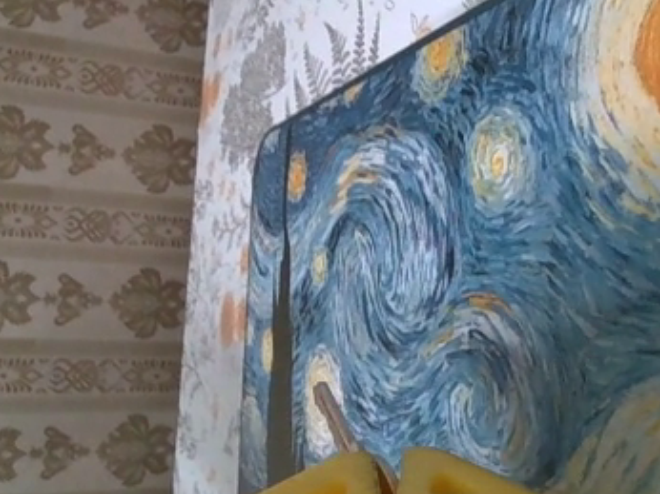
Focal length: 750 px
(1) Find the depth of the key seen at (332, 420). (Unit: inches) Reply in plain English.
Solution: Measured from the camera, the key seen at (332, 420) is 6 inches away.
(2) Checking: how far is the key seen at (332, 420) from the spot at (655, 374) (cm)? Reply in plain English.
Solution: The distance separating the key seen at (332, 420) and the spot at (655, 374) is roughly 9 centimetres.
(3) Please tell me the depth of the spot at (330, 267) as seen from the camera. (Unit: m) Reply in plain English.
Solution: Looking through the camera, the spot at (330, 267) is about 0.16 metres away.
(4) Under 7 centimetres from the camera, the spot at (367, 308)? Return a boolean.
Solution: false
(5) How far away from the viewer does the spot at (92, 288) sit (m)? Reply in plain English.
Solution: The depth of the spot at (92, 288) is 0.72 metres.
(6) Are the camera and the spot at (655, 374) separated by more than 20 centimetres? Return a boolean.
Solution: false
